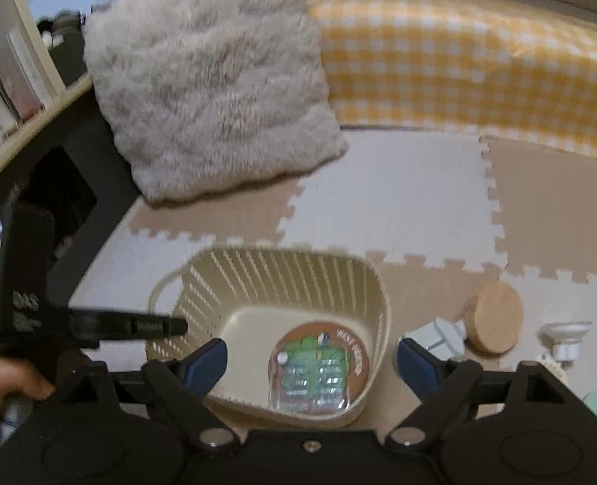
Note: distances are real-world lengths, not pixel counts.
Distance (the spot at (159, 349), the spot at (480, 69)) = 0.553 meters
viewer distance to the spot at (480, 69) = 0.389 meters
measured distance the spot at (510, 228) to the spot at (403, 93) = 0.282 meters
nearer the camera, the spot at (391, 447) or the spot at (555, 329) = The spot at (391, 447)
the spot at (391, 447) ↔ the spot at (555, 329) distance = 0.291 meters
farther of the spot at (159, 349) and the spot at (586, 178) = The spot at (586, 178)
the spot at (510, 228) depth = 0.359 meters
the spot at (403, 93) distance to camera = 0.487 meters
